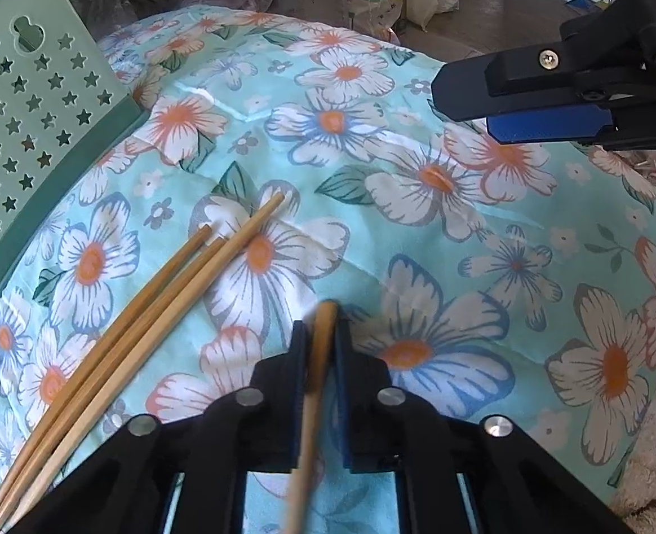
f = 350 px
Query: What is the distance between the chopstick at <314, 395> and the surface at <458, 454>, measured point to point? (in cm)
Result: around 5.4 centimetres
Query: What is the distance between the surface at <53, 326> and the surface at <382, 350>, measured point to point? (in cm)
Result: around 15.9 centimetres
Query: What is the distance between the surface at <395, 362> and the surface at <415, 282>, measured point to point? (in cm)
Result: around 3.2 centimetres
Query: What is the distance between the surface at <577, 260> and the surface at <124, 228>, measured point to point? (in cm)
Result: around 22.0 centimetres
